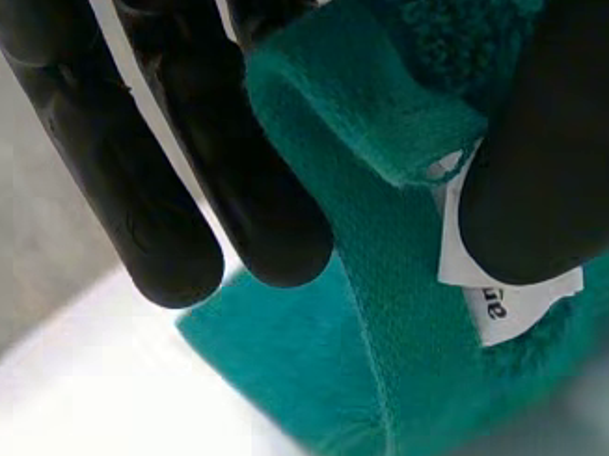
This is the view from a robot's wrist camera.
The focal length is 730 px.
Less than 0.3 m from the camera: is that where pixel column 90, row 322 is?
no
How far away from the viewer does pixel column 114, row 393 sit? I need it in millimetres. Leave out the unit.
430
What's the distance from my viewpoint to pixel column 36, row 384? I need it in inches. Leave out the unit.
20.5
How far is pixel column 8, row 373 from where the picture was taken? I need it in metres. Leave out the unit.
0.581
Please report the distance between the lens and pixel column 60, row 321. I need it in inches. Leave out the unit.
23.9
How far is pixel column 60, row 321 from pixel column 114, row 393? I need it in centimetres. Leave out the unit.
19.8
